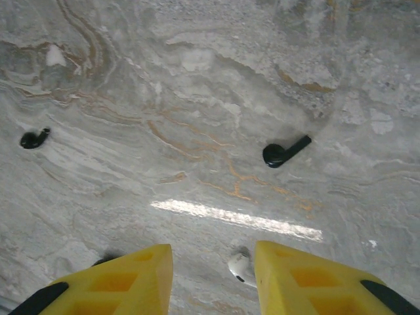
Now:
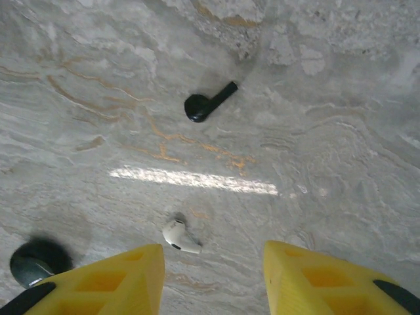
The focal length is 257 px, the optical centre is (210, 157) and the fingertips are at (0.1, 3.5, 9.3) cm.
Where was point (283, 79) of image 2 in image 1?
[353, 136]
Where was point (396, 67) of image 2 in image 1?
out of view
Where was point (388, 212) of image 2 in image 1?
out of view
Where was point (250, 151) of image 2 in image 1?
[317, 196]
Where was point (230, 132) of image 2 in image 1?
[300, 178]
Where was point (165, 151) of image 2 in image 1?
[239, 190]
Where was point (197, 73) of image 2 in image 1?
[275, 126]
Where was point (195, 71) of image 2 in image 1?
[274, 125]
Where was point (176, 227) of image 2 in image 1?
[242, 260]
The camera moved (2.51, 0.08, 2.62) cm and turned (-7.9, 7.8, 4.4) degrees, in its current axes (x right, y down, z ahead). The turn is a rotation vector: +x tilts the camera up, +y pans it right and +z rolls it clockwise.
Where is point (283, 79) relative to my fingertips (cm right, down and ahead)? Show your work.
Match in image 1: (353, 136)
Lens distortion: small
With the camera's turn undone = (353, 136) rotated by (7.9, -7.8, -4.4) degrees = (310, 93)
Parallax in x = 310 - 283 = 27 px
Pixels from centre = 310 - 210 = 100 px
Depth = (focal length * move right - pixels from centre * move ahead) / parallax = (257 * 2.51 - 100 * 2.62) / 27 = (645.07 - 262) / 27 = 383.07 / 27 = 14.2 cm
Right of the camera = (x - centre x) * depth / focal length = (283 - 210) * 14.2 / 257 = 4.0 cm
Down from the camera = (y - centre y) * depth / focal length = (79 - 157) * 14.2 / 257 = -4.3 cm
From the fingertips = (right, down, depth) - fingertips = (4.0, -4.3, 14.2) - (0.1, 3.5, 9.3) = (3.9, -7.8, 4.9) cm
Would the fingertips close on that exact spot? no
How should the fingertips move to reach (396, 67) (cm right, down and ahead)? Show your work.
Match in image 1: out of view, so can't triangulate
Estimated depth: about 12.8 cm
Right of the camera: about 9.4 cm
Down from the camera: about -4.6 cm
From the fingertips = (right, down, depth) - fingertips = (9.4, -4.6, 12.8) - (0.1, 3.5, 9.3) = (9.3, -8.1, 3.5) cm
Would the fingertips close on that exact spot? no
